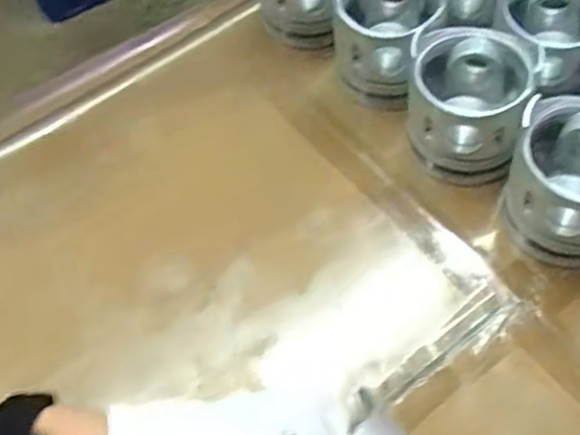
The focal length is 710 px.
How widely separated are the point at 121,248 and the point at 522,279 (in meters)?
0.334

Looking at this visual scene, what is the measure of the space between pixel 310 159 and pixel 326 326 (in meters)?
0.173

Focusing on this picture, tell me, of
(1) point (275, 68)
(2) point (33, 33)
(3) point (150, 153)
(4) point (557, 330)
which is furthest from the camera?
(2) point (33, 33)

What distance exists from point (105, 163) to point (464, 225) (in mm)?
326

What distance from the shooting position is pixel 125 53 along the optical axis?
0.737 meters

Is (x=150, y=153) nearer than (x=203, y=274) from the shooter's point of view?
No

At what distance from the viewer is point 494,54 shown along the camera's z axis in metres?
0.606

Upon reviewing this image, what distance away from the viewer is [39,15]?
93.54 inches

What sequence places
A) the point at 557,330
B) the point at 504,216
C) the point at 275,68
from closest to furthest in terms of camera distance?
the point at 557,330 → the point at 504,216 → the point at 275,68

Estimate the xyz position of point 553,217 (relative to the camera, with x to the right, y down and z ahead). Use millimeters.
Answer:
(201, 0, 527)

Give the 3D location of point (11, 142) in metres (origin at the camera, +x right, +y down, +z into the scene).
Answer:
(-0.265, -0.071, 0.702)

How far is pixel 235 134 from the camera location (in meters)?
0.685

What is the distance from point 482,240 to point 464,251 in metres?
0.021

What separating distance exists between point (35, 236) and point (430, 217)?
1.116 feet

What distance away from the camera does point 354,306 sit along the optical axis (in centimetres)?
57.7

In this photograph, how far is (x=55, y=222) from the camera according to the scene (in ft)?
2.047

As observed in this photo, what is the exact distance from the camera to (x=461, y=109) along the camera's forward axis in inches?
22.29

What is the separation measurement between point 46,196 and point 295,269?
229mm

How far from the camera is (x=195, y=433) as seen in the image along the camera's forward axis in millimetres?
314

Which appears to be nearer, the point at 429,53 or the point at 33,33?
the point at 429,53

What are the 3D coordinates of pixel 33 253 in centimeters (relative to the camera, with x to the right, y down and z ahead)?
(-21.5, 3.1, 61.7)

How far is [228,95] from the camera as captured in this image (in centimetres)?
72.0
